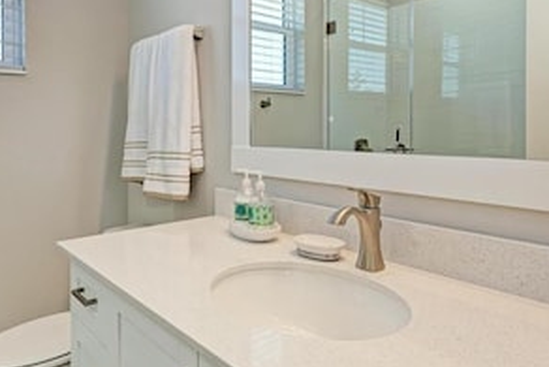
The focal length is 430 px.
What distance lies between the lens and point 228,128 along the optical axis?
1434mm

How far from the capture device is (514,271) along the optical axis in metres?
0.85

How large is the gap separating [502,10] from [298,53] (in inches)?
22.3

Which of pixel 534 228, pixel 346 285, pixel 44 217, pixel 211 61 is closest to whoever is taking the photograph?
pixel 534 228

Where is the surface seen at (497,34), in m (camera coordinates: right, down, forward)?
(0.42, -0.29, 0.83)

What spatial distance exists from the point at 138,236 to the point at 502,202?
0.90m

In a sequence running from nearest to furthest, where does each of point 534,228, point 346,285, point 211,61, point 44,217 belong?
point 534,228 < point 346,285 < point 211,61 < point 44,217

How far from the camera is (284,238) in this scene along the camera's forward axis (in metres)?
1.23

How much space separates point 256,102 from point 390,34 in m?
0.47

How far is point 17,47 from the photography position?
1599 millimetres

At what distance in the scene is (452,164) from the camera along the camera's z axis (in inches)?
35.7

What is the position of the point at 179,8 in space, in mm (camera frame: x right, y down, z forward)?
(-385, -701, 1591)

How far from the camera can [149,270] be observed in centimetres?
95

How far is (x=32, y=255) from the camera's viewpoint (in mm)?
1748

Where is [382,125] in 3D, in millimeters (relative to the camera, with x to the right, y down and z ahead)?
(250, -149, 1047)

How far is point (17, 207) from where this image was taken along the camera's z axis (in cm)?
168

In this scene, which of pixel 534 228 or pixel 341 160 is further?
pixel 341 160

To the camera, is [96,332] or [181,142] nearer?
[96,332]

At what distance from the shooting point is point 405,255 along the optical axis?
1.00 metres

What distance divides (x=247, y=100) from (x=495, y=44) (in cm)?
72

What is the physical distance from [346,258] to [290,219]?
25 centimetres

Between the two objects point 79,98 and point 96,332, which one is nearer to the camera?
point 96,332

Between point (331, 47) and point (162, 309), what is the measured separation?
0.80 meters
